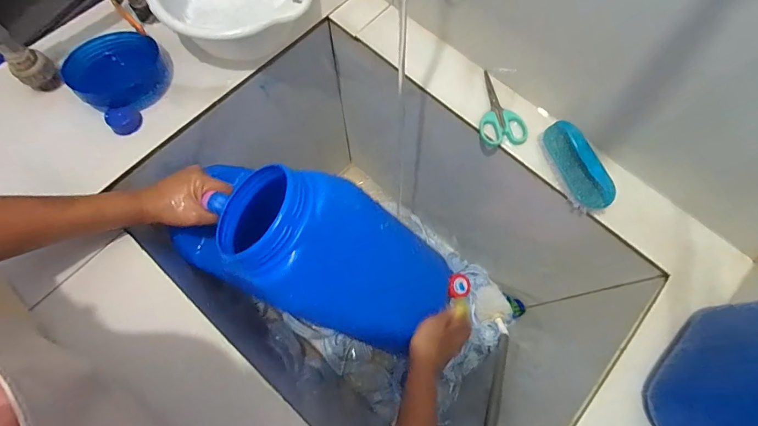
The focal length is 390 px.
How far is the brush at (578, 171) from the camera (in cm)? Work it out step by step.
Edges: (550, 124), (604, 209)
True size parallel to the image plane ≈ 12.7 cm
Apparent size = √((604 − 550)² + (209 − 124)²) = 101 px
Distance = focal length × true size ÷ apparent size = 390 × 12.7 ÷ 101 = 49.0 cm
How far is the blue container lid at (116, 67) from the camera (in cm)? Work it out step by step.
Edges: (60, 71), (171, 71)
True size parallel to the image plane ≈ 15.4 cm
Apparent size = 171 − 60 = 111 px
Distance = focal length × true size ÷ apparent size = 390 × 15.4 ÷ 111 = 54.1 cm
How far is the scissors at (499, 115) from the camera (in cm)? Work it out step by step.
Edges: (483, 73), (528, 133)
True size parallel to the image plane ≈ 10.4 cm
Apparent size = √((528 − 483)² + (133 − 73)²) = 75 px
Distance = focal length × true size ÷ apparent size = 390 × 10.4 ÷ 75 = 54.1 cm
